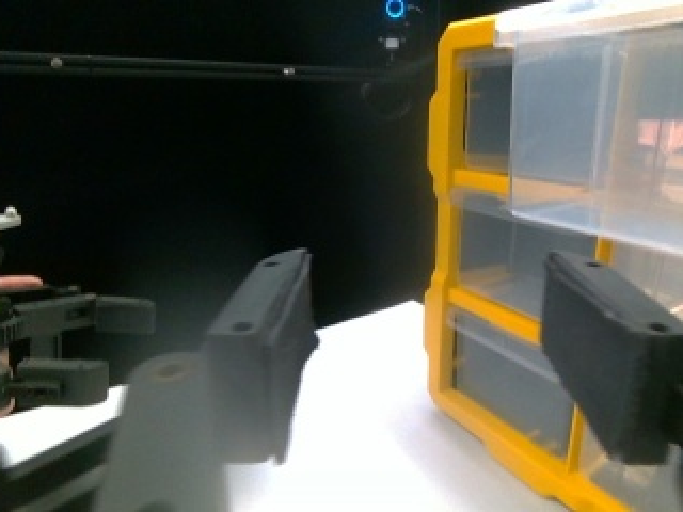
**Estimate depth: the surface at (468, 370).
[A] 77.0 cm
[B] 37.7 cm**
B

**Give the depth of the surface at (62, 84) relative to the camera.
[A] 151.6 cm
[B] 107.8 cm
[C] 213.2 cm
[D] 76.7 cm**
B

**Quick one: the surface at (18, 52) nearer the lens than the surface at (410, 158)?
[A] Yes
[B] No**
A

**Quick one: depth of the surface at (116, 158)?
[A] 115.5 cm
[B] 168.3 cm**
A

**What depth would a depth sensor at the camera report for the surface at (137, 227)?
[A] 120.1 cm
[B] 218.1 cm**
A

**I want to know how far the surface at (137, 227) is from the surface at (116, 158).
[A] 16.9 cm
[B] 24.3 cm
[C] 50.0 cm
[D] 34.8 cm**
A

